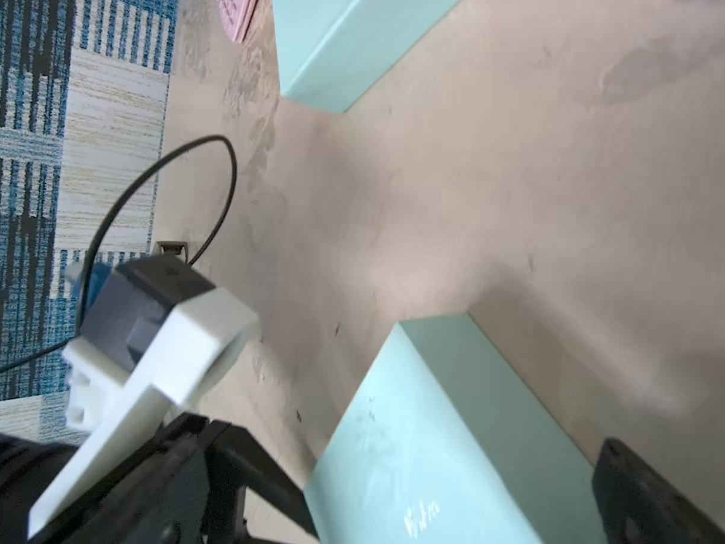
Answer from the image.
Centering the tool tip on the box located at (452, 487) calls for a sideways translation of 15 mm to the right.
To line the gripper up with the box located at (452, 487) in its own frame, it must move 20 mm down.
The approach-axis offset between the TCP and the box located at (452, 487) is 8 mm.
